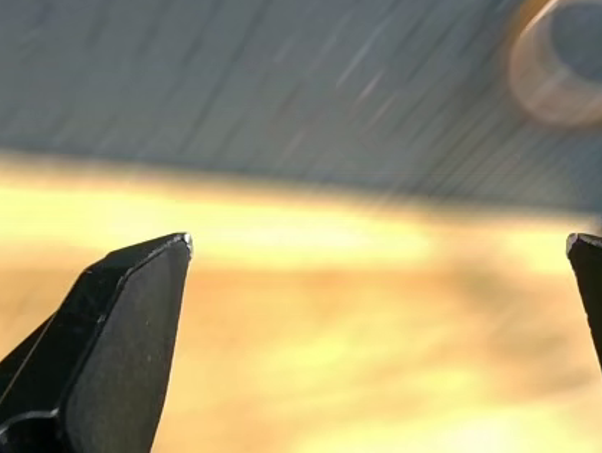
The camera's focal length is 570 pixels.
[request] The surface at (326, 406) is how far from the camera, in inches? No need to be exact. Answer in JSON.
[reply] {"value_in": 12}
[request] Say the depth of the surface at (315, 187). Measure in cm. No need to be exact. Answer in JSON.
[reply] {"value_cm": 43}
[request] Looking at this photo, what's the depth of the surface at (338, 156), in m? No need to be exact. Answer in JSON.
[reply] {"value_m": 0.43}
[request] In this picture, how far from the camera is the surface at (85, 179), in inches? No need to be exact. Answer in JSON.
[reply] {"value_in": 13}
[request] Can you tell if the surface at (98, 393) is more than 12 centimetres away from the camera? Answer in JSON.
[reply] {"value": false}
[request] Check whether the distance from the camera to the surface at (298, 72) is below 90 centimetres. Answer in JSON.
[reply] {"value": true}
